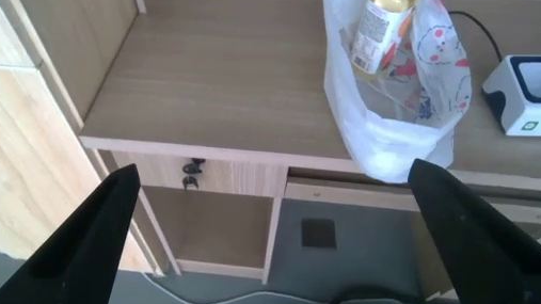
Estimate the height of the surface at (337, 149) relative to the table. 0.0 inches
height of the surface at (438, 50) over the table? 1.9 inches
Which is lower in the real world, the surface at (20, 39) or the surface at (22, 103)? The surface at (22, 103)
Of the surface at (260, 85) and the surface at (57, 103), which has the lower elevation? The surface at (260, 85)
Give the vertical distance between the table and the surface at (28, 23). 6.2 inches
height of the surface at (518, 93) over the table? 2.1 inches
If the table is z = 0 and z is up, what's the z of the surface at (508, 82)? 1.9 inches
